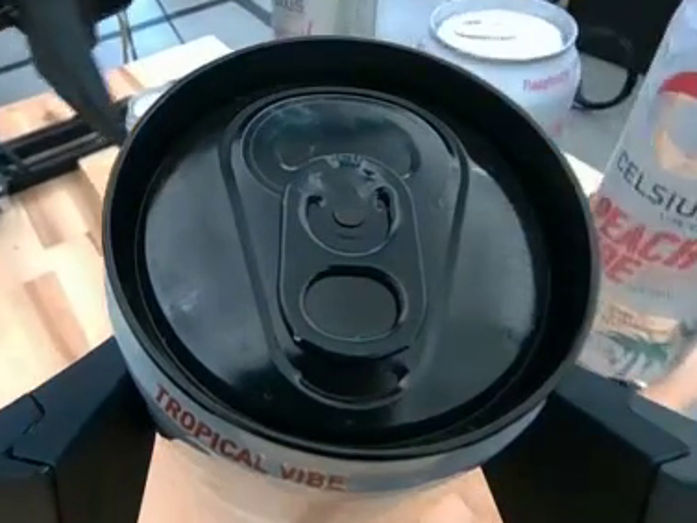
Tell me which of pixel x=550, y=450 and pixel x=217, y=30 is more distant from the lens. pixel x=217, y=30
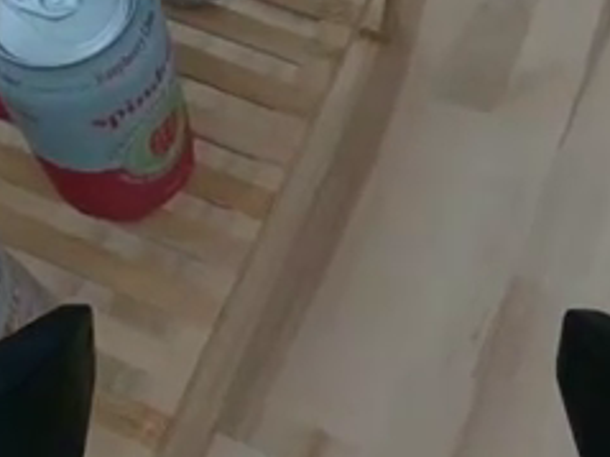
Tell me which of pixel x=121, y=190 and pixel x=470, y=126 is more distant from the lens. pixel x=470, y=126
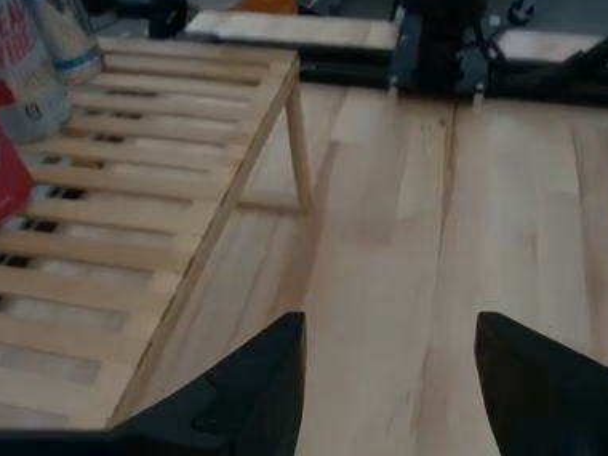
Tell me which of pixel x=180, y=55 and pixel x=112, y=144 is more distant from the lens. pixel x=180, y=55
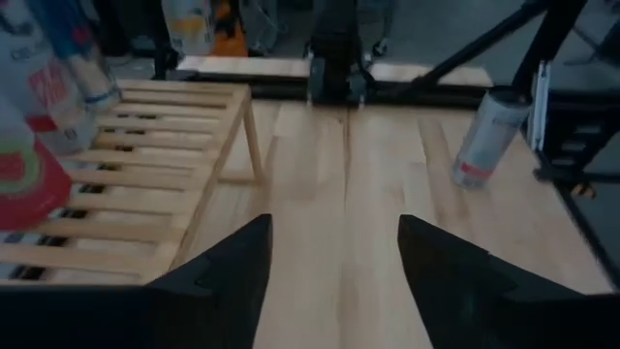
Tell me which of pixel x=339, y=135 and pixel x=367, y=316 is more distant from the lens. pixel x=339, y=135
